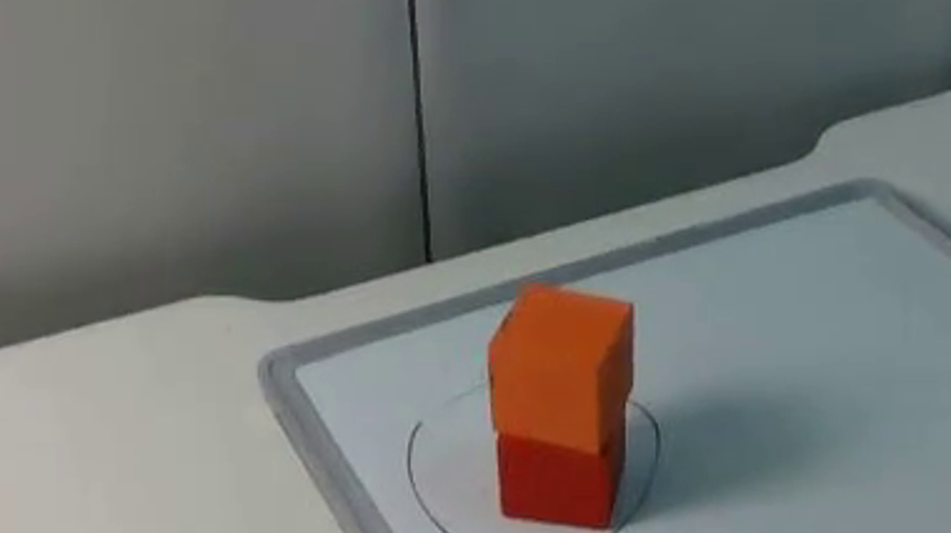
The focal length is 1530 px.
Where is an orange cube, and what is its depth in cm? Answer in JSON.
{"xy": [564, 341], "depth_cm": 64.0}
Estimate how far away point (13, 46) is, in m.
0.780
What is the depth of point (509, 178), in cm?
95.3
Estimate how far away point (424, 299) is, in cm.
84.9
